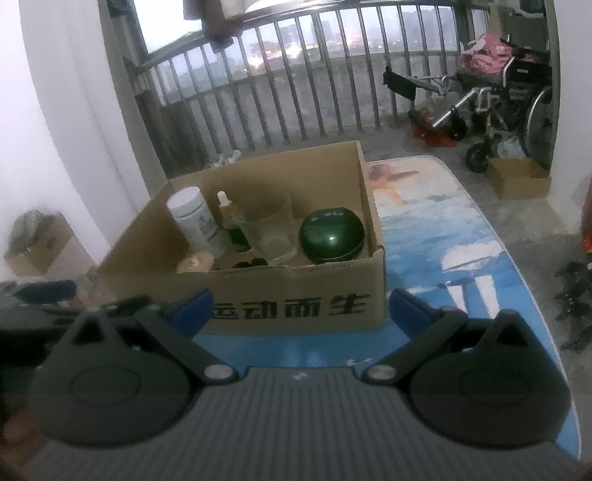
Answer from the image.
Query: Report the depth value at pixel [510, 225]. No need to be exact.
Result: 98 centimetres.
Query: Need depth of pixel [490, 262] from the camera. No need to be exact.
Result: 29 centimetres.
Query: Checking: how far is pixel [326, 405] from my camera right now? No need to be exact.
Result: 5 centimetres.
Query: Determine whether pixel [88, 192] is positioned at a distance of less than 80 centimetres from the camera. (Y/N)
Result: N.
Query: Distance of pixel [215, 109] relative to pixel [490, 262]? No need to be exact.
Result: 231 centimetres.
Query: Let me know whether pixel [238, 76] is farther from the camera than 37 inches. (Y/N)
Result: Y.
